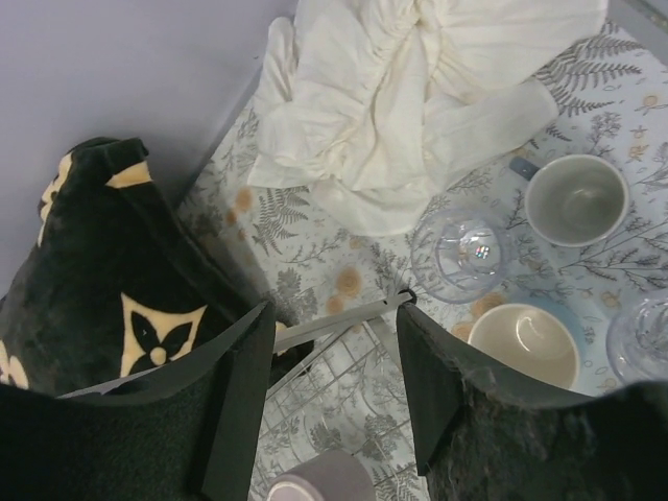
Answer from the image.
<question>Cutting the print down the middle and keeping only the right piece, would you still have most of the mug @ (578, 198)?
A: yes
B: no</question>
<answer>A</answer>
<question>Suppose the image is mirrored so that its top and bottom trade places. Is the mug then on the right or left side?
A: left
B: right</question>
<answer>B</answer>
